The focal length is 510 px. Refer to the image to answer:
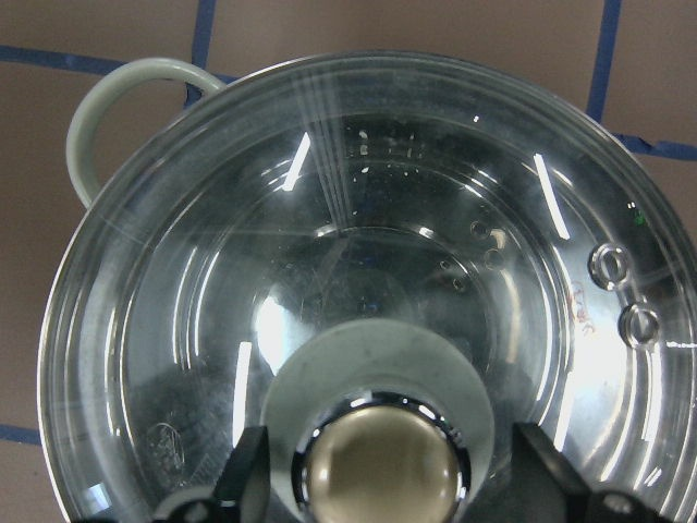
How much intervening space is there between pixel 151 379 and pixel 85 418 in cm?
3.1

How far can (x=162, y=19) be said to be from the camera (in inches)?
12.04

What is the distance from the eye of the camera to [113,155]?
0.31m

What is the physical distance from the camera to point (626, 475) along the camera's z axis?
195 mm

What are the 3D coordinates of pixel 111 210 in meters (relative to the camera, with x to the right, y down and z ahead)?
(-0.083, -0.018, 0.175)

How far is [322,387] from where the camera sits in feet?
0.46

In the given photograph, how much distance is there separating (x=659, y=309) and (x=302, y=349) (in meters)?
0.14

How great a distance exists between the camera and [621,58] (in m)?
0.30

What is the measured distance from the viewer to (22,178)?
0.32 m

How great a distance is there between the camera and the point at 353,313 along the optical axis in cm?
26.7

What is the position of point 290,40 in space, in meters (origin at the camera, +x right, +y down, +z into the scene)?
(-0.036, -0.133, 0.305)

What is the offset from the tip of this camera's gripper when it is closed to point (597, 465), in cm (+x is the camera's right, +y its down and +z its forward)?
(9.0, 2.7, 4.8)

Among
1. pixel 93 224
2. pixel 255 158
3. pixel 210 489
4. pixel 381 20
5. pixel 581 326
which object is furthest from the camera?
pixel 381 20

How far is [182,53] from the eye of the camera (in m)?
0.31

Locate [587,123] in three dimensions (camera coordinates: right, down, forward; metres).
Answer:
(0.081, -0.047, 0.174)

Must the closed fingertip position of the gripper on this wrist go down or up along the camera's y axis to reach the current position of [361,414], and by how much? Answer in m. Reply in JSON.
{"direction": "up", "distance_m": 0.020}

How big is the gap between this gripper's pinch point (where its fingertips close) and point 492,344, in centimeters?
12.4

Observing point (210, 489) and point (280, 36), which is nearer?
point (210, 489)

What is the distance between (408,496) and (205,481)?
0.462ft

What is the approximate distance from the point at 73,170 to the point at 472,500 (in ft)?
0.58

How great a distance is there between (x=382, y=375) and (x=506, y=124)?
4.00 inches

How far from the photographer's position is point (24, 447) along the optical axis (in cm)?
32.8

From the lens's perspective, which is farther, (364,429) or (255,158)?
(255,158)

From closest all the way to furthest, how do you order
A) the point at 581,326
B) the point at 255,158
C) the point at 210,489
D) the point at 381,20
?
the point at 210,489
the point at 255,158
the point at 581,326
the point at 381,20

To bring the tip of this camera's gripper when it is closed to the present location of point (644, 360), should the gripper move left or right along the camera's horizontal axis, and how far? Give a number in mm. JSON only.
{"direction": "right", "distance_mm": 101}

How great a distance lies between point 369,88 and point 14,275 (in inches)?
10.69
